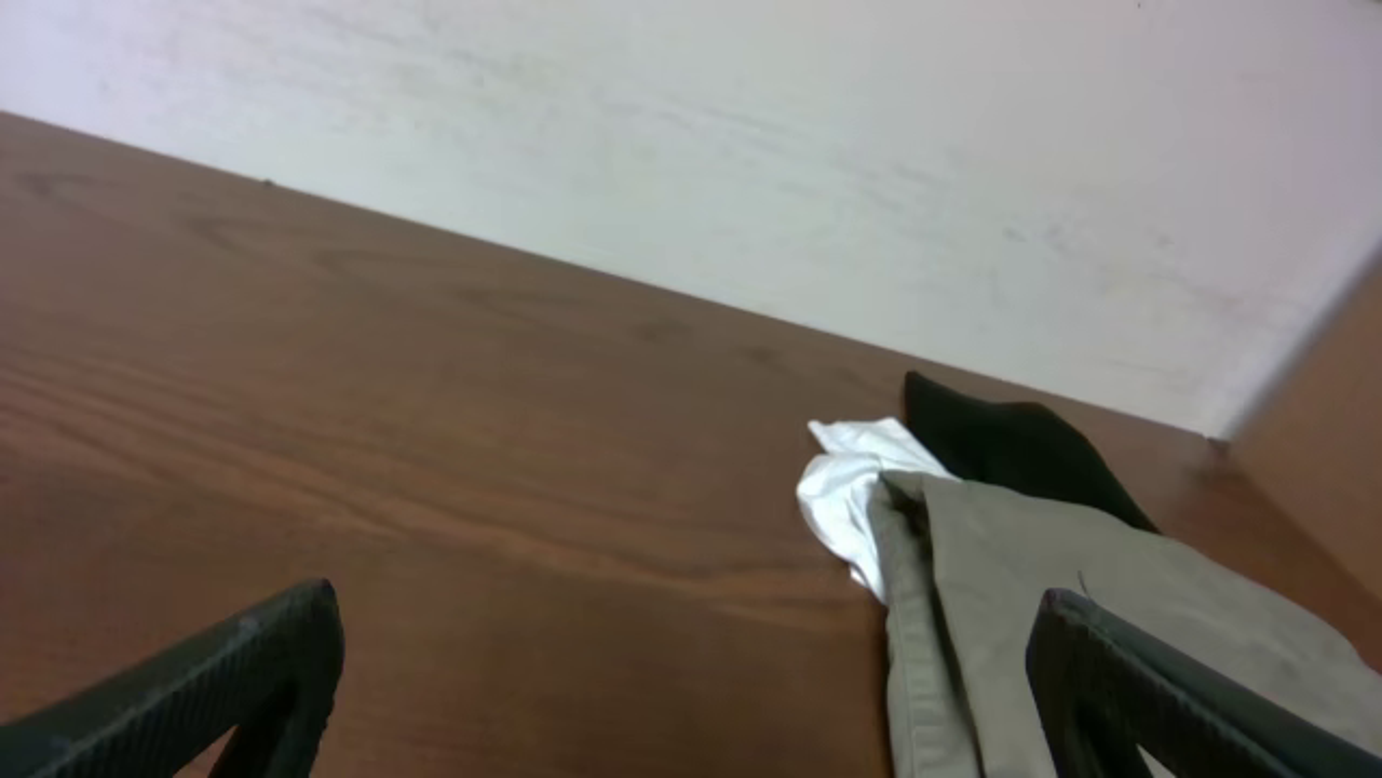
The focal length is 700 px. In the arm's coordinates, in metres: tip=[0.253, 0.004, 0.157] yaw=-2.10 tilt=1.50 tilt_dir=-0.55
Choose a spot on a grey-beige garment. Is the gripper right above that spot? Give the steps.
Grey-beige garment: pixel (1020, 547)
Going straight down, the gripper lands: below the picture
Error right in the picture ≈ 0.187 m
Error up in the picture ≈ 0.186 m
Picture right, in the arm's axes = (cos(yaw), sin(yaw)) = (cos(-2.10), sin(-2.10)) = (-0.505, -0.863)
Picture up, in the arm's axes = (-sin(yaw), cos(yaw)) = (0.863, -0.505)
Move = error right × picture right + error up × picture up = 0.187 × (-0.505, -0.863) + 0.186 × (0.863, -0.505) = (0.066, -0.255) m
Target = tip + move = (0.253, 0.004) + (0.066, -0.255) = (0.319, -0.251) m
Distance to move = √(0.066² + (-0.255)²) = 0.263 m
Lined up (within 0.02 m)? 0.263 ≥ 0.02, so no
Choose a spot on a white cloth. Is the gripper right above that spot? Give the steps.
White cloth: pixel (871, 446)
Going straight down, the gripper lands: below the picture
Error right in the picture ≈ 0.159 m
Error up in the picture ≈ 0.324 m
Picture right, in the arm's axes = (cos(yaw), sin(yaw)) = (cos(-2.10), sin(-2.10)) = (-0.505, -0.863)
Picture up, in the arm's axes = (-sin(yaw), cos(yaw)) = (0.863, -0.505)
Move = error right × picture right + error up × picture up = 0.159 × (-0.505, -0.863) + 0.324 × (0.863, -0.505) = (0.199, -0.301) m
Target = tip + move = (0.253, 0.004) + (0.199, -0.301) = (0.452, -0.297) m
Distance to move = √(0.199² + (-0.301)²) = 0.361 m
Lined up (within 0.02 m)? 0.361 ≥ 0.02, so no
